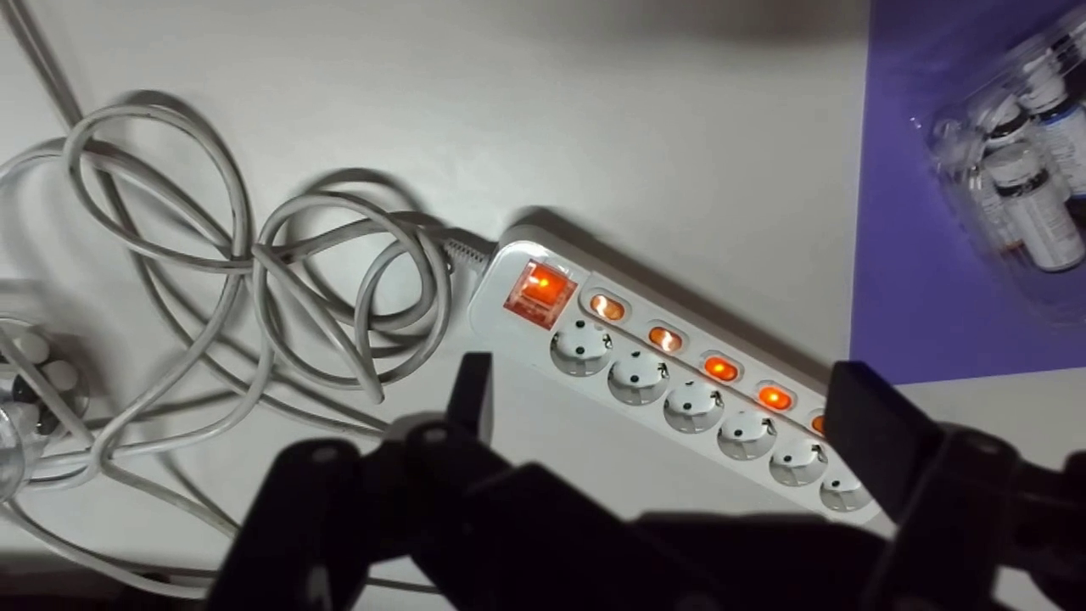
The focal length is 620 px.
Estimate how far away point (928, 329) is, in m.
0.42
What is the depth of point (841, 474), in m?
0.43
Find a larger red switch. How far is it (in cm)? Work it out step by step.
Position in the image: (543, 288)
Opposite edges: (526, 319), (556, 268)
Size in pixels = √((556 − 526)² + (319 − 268)²) = 59 px
True size ≈ 3.7 cm
Distance from the camera = focal length × true size / size in pixels = 620 × 3.7 / 59 = 38.9 cm
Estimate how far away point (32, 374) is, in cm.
41.3
